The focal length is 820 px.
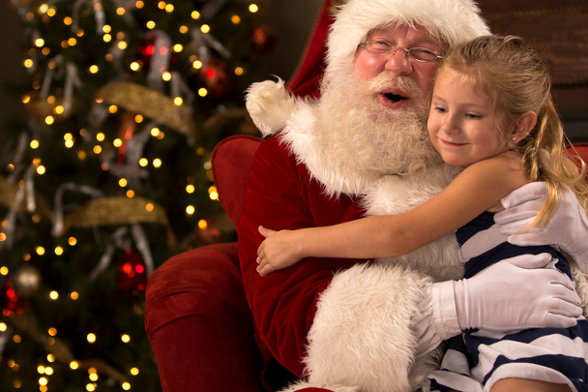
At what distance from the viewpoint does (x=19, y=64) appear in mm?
4345

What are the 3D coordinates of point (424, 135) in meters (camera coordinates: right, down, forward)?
(0.30, -0.14, 1.87)

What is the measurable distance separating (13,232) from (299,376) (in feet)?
6.78

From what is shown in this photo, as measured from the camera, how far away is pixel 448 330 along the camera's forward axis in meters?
1.59

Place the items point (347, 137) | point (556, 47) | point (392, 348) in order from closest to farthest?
point (392, 348), point (347, 137), point (556, 47)

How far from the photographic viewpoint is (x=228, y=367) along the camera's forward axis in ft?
5.72

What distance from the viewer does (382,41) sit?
194 cm

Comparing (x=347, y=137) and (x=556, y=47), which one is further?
(x=556, y=47)

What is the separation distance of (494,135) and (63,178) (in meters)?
2.20

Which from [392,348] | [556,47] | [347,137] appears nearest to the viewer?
[392,348]

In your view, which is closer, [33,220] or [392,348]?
[392,348]

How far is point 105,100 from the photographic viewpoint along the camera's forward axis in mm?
3312

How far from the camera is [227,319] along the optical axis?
5.86 feet

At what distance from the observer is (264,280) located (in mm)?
1745

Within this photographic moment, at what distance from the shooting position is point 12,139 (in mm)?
3594

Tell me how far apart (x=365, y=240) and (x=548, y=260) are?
0.36 m

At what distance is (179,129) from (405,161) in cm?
167

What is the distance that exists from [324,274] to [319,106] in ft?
1.58

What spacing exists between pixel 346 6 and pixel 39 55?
6.32 ft

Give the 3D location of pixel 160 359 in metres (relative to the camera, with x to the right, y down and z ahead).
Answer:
(-0.29, 0.35, 1.76)

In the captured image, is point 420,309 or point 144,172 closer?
point 420,309

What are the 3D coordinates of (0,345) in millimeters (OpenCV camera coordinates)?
(-1219, 619, 3353)

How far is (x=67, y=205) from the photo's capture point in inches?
133
